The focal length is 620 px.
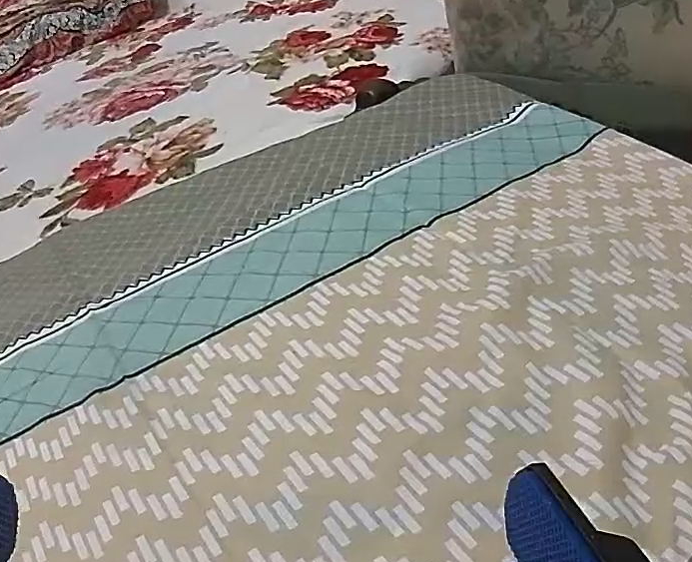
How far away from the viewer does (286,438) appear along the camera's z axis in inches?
11.58

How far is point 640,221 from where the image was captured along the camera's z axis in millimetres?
406

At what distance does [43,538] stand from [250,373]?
5.62 inches

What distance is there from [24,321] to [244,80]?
61.5 cm

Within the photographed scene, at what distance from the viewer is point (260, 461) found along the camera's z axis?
11.15 inches

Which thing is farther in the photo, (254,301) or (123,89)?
(123,89)

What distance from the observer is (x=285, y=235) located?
444 millimetres

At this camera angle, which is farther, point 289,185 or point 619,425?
point 289,185

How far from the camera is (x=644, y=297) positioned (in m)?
0.342

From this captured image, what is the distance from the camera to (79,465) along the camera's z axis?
28.9cm

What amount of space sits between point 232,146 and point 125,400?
0.466m

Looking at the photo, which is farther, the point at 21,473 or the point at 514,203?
the point at 514,203

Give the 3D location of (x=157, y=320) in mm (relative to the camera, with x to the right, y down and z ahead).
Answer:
(-121, 25, 380)

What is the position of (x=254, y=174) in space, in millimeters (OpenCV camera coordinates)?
(-81, -97, 542)

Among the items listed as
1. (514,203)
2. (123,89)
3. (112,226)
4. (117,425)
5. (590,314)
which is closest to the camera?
(117,425)

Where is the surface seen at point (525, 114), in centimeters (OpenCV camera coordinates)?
(17.8, -16.2, 56.6)

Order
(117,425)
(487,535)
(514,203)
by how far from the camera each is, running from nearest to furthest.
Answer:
(487,535)
(117,425)
(514,203)

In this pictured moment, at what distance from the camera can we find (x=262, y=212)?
1.562 feet

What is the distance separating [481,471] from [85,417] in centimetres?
21.5

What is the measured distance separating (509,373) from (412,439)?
66mm

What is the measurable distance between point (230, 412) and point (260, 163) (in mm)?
310

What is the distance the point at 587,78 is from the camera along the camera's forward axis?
63.1 centimetres

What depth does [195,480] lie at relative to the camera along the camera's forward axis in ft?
0.908
